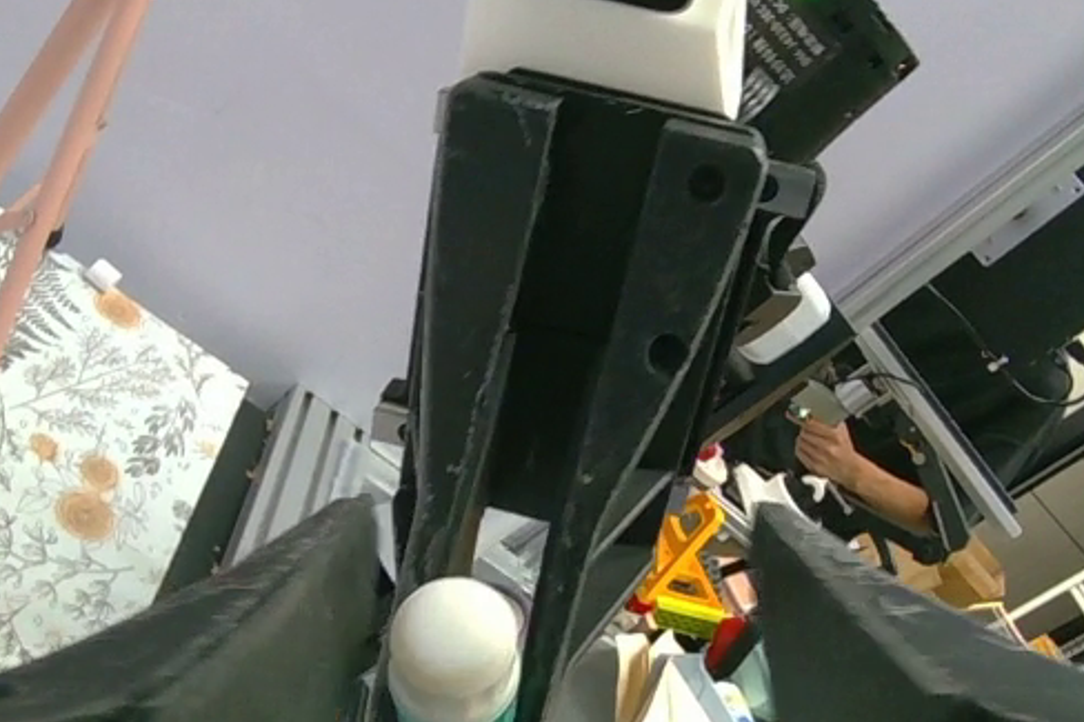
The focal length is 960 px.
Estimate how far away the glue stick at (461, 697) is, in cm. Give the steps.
Physical size ≈ 1.7 cm
Edges: (392, 697), (514, 697)
Apparent size = 514 - 392 = 122 px
Depth = focal length · physical size / apparent size = 960 · 1.7 / 122 = 13.4 cm
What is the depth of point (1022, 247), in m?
0.93
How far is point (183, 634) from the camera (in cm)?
8.9
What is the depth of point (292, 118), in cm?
76.3
